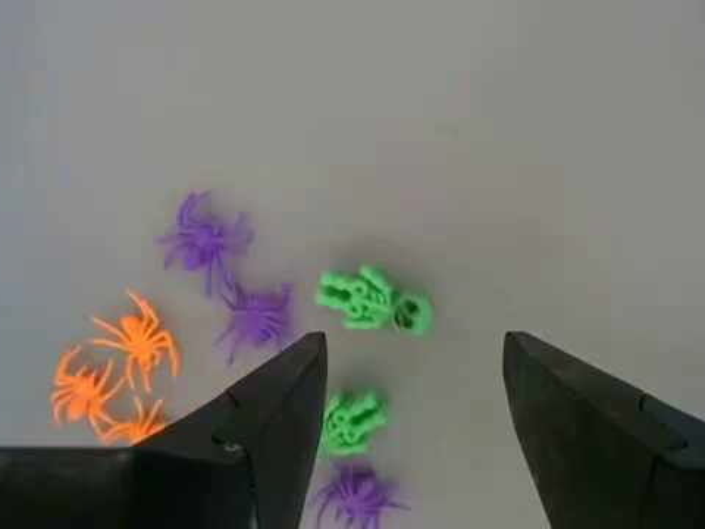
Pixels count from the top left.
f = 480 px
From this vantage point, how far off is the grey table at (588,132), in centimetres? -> About 13.9 cm.
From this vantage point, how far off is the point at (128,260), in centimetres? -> About 17.0 cm.
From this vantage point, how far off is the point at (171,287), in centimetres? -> About 16.9 cm.
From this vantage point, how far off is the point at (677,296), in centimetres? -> About 14.1 cm.
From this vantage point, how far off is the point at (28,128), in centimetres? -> About 16.9 cm.
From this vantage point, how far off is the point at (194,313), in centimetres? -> About 16.8 cm.
